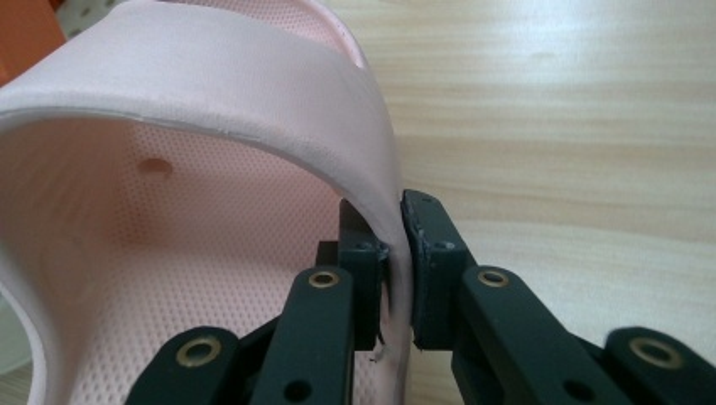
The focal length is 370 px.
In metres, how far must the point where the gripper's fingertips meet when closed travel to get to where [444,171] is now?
0.097

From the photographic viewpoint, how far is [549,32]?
21.9 cm

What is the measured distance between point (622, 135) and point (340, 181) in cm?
17.2

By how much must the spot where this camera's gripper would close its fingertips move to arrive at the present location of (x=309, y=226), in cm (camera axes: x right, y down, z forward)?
(-3.2, 0.6, 6.8)

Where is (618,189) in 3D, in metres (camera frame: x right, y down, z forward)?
(0.122, -0.006, 0.170)

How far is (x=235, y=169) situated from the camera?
0.186 m

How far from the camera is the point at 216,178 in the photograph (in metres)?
0.184

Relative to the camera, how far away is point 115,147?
0.527 ft

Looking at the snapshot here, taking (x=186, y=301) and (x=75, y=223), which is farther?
(x=186, y=301)

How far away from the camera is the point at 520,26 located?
22.7cm

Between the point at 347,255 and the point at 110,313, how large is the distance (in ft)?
0.360

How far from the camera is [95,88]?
6.9 centimetres

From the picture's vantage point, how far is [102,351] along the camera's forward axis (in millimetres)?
122

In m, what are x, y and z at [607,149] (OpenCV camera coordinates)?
(0.123, -0.026, 0.180)

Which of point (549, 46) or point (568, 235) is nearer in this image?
point (568, 235)

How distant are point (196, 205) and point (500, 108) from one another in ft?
0.557

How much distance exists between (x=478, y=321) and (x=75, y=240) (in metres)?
0.138

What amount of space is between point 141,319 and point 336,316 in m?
0.110

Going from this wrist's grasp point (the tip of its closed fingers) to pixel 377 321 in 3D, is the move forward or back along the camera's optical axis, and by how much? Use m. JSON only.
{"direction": "back", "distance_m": 0.031}

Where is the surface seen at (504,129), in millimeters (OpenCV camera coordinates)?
(80, -40, 199)

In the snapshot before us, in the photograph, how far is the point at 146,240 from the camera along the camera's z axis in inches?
6.48

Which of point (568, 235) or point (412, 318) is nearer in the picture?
point (412, 318)

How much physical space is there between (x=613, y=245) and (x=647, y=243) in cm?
1.3

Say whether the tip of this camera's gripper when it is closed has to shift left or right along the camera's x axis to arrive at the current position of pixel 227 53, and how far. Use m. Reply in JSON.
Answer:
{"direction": "left", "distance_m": 0.039}

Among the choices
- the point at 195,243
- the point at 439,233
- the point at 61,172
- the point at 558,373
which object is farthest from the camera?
the point at 195,243

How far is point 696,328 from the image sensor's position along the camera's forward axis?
142 mm

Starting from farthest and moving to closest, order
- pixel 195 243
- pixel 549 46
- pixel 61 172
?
1. pixel 549 46
2. pixel 195 243
3. pixel 61 172
